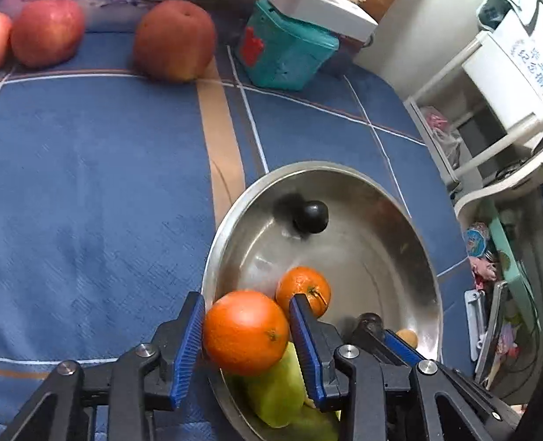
(1) how far away is the round orange fruit at (245, 333) from the camera in this shot
(in m)
Solution: Along the camera's viewing axis, the round orange fruit at (245, 333) is 0.106 metres out.
(2) checking depth order, the surface at (100, 240) or the teal box at (286, 51) nearer the camera?
Solution: Comparing how far the surface at (100, 240) and the teal box at (286, 51) are from the camera, the nearer is the surface at (100, 240).
(3) What's the distance from my viewpoint to the surface at (28, 352) in m?
Solution: The picture puts the surface at (28, 352) at a depth of 0.091 metres.
(4) What's the depth to the surface at (153, 75) in m?
Solution: The distance from the camera to the surface at (153, 75) comes out to 0.196 metres.
(5) The surface at (363, 261) closer than 0.6 metres to the lens?
Solution: yes
(6) Can you tell me which is farther away, the surface at (386, 140) or the surface at (304, 180)?
Solution: When the surface at (386, 140) and the surface at (304, 180) are compared by camera distance, the farther is the surface at (386, 140).
(7) What's the camera's distance to the surface at (62, 131) in m?
Solution: Relative to the camera, the surface at (62, 131) sits at a depth of 0.144 metres.
